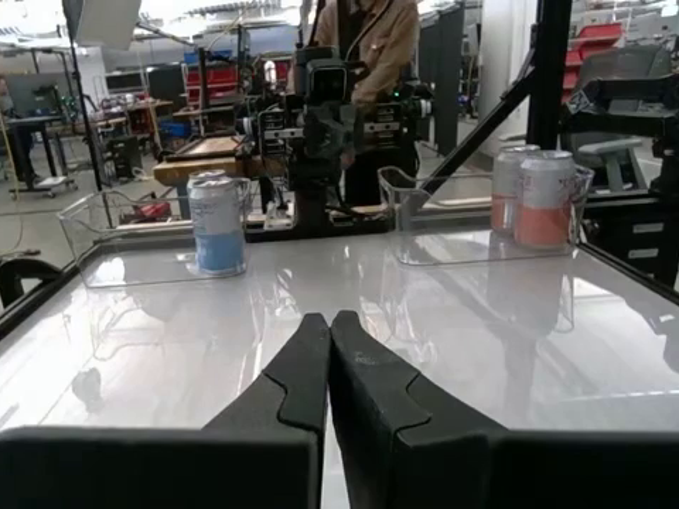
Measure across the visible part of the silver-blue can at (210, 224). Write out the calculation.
Physical span ≈ 6.5 cm
Opposite edges: (194, 226), (242, 223)
Span in the image = √((242 - 194)² + (226 - 223)²) = 48 px
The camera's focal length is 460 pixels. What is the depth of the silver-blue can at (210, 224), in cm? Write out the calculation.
Depth = focal length · physical span / span in the image = 460 · 6.5 / 48 = 62.3 cm
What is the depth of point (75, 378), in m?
0.43
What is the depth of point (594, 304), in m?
0.48
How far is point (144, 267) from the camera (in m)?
0.70
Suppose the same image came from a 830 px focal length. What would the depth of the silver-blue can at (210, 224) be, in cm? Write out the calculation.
Depth = focal length · physical span / span in the image = 830 · 6.5 / 48 = 112.4 cm
